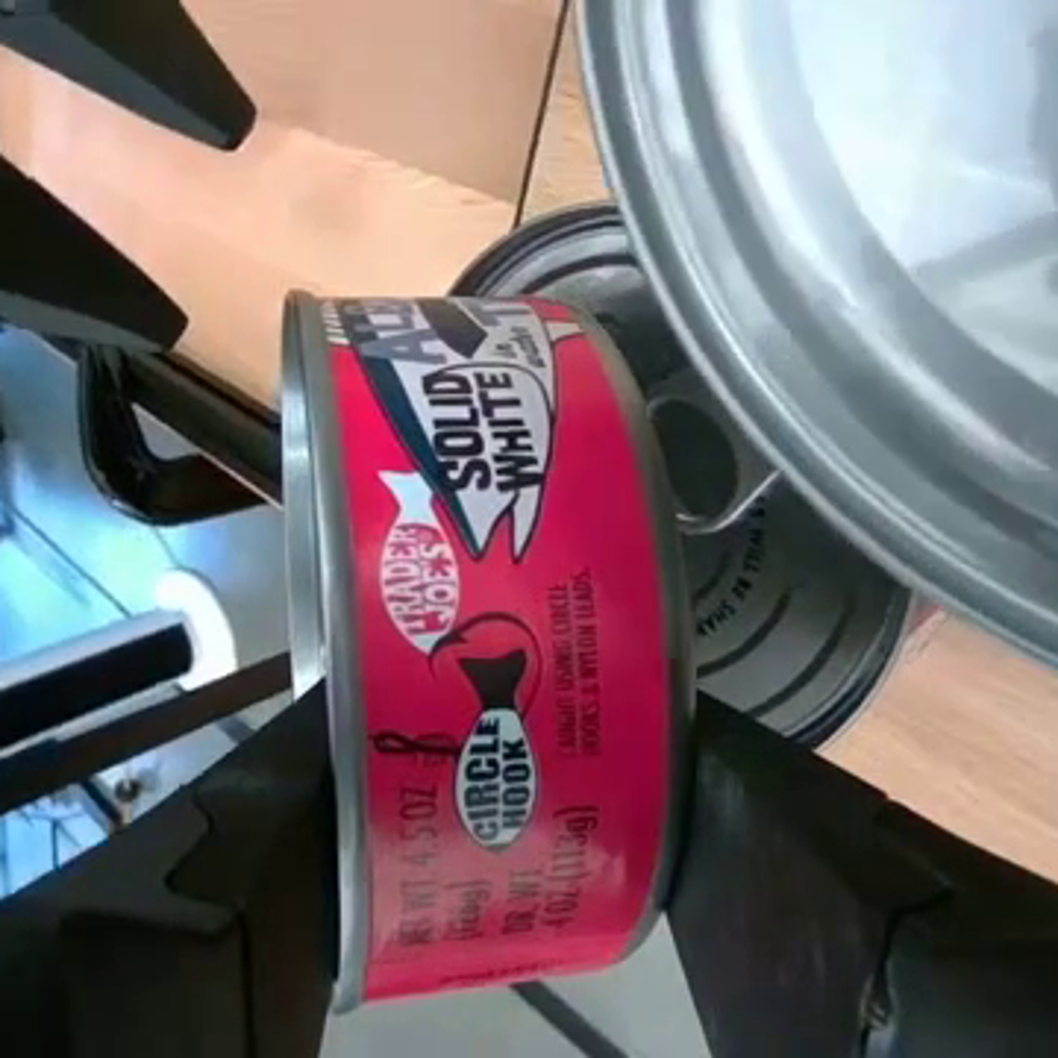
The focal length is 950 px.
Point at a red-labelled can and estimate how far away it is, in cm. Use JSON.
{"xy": [489, 601], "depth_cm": 8.7}
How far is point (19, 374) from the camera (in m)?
2.279
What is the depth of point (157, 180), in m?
0.368
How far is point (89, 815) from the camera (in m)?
2.609
